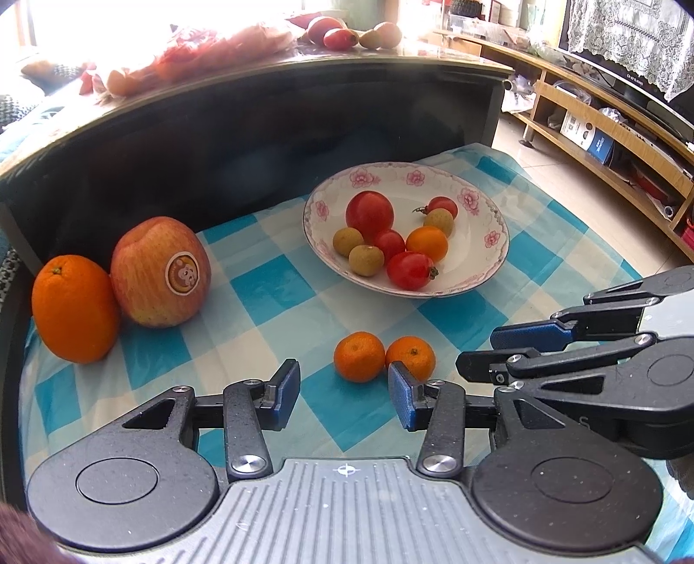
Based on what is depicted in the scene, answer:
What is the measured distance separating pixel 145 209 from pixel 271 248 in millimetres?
132

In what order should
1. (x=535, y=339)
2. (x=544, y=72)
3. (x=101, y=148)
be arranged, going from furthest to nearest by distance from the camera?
(x=544, y=72)
(x=101, y=148)
(x=535, y=339)

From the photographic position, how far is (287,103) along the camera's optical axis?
0.837 feet

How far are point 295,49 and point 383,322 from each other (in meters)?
0.30

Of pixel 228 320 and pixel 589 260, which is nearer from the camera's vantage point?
pixel 228 320

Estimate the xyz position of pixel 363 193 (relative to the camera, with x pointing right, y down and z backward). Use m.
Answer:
(0.012, -0.081, -0.259)

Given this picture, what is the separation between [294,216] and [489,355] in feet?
0.76

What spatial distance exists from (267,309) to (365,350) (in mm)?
89

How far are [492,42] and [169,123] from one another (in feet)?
4.98

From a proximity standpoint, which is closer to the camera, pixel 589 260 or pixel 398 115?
pixel 589 260

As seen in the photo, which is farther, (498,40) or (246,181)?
(498,40)

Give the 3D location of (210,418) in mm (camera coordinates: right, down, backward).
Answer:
(-44, 40, -90)

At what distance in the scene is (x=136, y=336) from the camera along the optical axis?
8.49 inches

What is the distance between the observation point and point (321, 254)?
0.23 meters

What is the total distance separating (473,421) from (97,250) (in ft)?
1.15

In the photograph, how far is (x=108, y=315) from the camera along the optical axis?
183 millimetres

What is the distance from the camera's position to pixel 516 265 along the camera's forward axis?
274mm

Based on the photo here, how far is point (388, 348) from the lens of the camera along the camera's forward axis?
22.4 cm

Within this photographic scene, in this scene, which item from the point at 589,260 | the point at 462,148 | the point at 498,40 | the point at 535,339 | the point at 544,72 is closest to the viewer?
the point at 535,339

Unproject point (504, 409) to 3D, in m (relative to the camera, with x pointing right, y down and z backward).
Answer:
(0.044, 0.033, -0.080)

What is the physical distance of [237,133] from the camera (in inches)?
10.00

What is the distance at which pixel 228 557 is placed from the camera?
0.03 metres

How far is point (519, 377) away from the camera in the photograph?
120 mm
